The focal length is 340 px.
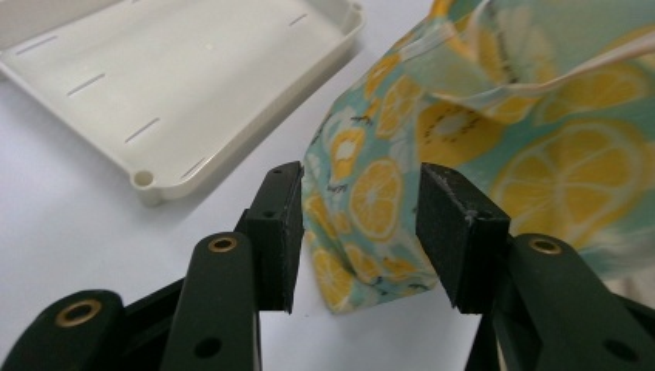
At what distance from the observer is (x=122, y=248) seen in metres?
0.25

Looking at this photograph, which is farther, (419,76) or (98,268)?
(98,268)

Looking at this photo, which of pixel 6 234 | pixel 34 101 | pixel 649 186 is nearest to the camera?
pixel 649 186

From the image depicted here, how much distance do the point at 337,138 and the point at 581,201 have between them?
0.533ft

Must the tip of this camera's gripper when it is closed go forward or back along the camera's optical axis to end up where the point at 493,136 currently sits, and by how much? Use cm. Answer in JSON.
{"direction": "forward", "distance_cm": 2.8}

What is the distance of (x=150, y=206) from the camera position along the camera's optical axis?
0.26m

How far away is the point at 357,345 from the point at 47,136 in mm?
298

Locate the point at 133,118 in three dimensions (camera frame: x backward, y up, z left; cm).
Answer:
(-28.9, 5.8, 16.8)

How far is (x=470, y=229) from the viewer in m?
0.07

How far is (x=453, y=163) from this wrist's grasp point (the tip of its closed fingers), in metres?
0.07

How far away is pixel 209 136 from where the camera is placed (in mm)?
305

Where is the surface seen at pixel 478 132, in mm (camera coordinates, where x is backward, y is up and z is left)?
(-146, 23, -66)

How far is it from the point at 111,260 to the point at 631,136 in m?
0.29

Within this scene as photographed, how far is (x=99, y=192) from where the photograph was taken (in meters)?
0.26

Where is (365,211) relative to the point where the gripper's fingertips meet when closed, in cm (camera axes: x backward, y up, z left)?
(-10.0, -1.4, -1.4)

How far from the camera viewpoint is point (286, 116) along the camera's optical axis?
0.34 m

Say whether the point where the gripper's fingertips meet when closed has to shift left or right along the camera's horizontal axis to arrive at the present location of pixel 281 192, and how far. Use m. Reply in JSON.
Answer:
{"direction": "left", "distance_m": 0.022}

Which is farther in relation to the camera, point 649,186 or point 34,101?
point 34,101

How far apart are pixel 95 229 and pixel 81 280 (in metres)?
0.04

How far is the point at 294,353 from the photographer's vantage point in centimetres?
25.4

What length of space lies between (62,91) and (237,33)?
0.18 meters

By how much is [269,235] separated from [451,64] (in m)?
0.11

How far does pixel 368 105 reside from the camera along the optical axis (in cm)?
21.6

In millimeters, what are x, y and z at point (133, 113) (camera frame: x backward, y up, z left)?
(-291, 63, 169)

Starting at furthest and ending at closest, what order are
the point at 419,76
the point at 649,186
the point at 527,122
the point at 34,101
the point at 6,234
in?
1. the point at 34,101
2. the point at 6,234
3. the point at 419,76
4. the point at 527,122
5. the point at 649,186

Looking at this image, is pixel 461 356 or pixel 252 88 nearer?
pixel 461 356

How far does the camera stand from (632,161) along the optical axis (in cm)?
9.6
